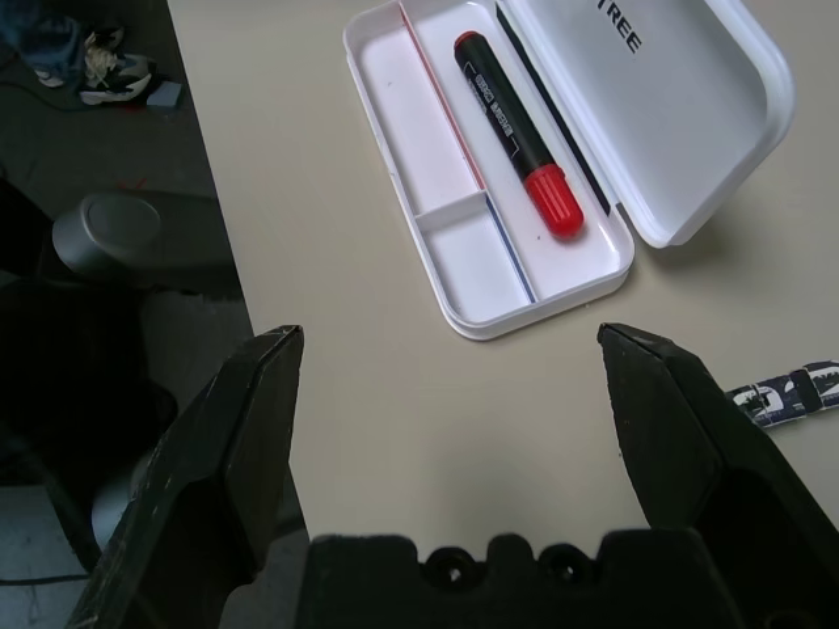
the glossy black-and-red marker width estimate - 1.6 cm.
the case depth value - 19.2 cm.
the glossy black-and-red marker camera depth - 23.5 cm.
